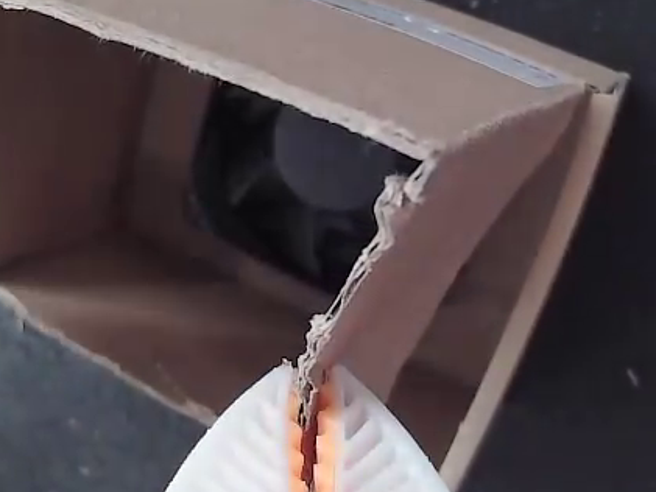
For this image, determine the depth of the spot at pixel (x=287, y=397). (in centimetres)
13.9 cm

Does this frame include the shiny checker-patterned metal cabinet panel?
No

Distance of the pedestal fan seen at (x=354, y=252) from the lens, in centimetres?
I don't see any pedestal fan in this image.

At which pixel can you see a fan, and how far away, in centimetres?
(x=289, y=176), 28.4 cm

